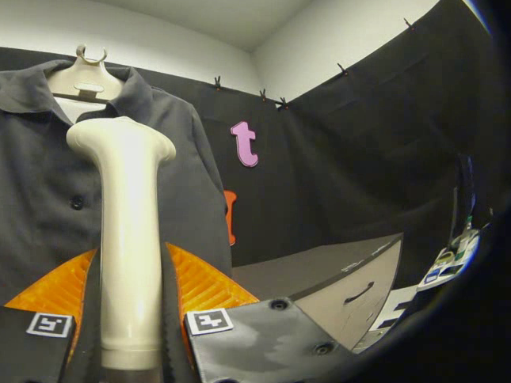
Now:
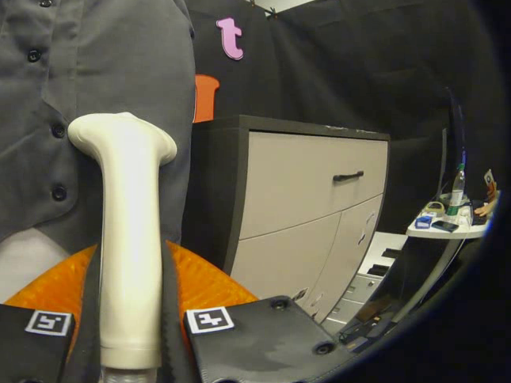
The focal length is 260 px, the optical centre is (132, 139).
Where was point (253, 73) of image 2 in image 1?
[269, 178]
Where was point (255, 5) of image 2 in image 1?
[266, 98]
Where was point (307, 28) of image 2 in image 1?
[319, 116]
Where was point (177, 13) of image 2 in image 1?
[215, 189]
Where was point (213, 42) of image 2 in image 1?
[229, 151]
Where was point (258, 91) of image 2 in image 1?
[275, 194]
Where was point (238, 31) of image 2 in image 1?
[251, 134]
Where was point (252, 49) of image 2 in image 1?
[266, 152]
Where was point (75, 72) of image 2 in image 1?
hidden
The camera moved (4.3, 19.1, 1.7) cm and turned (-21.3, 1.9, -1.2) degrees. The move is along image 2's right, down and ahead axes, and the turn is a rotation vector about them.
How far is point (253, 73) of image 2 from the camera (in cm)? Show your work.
In image 1: (269, 178)
Lens distortion: too large to triangulate
Depth ≈ 133.2 cm
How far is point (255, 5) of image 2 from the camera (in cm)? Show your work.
In image 1: (266, 98)
Lens distortion: too large to triangulate
Depth ≈ 143.2 cm
